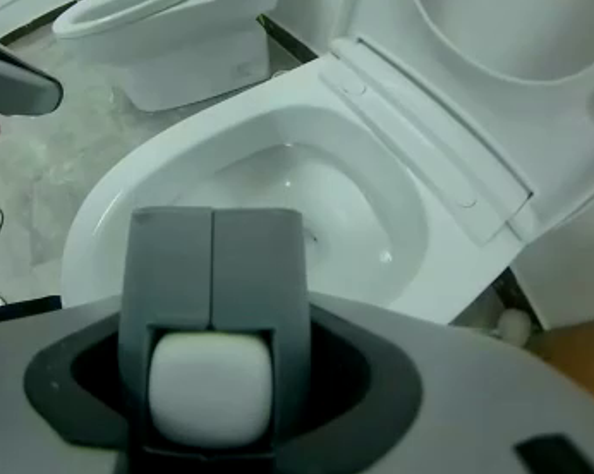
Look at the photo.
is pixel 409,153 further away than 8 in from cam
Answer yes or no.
Yes

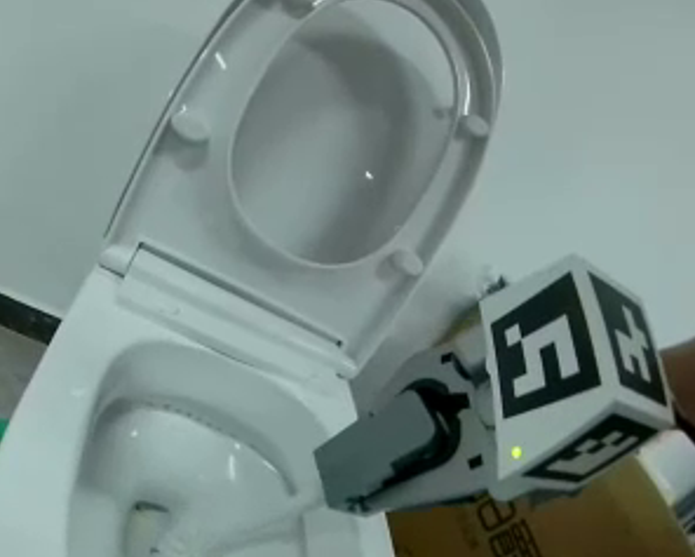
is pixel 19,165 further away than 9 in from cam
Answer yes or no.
Yes

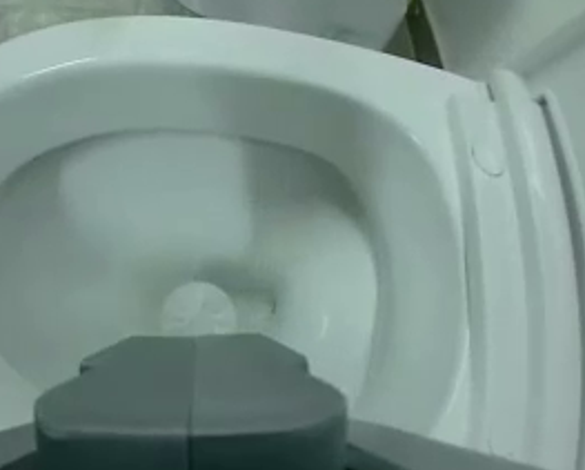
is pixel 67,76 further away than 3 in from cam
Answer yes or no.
Yes

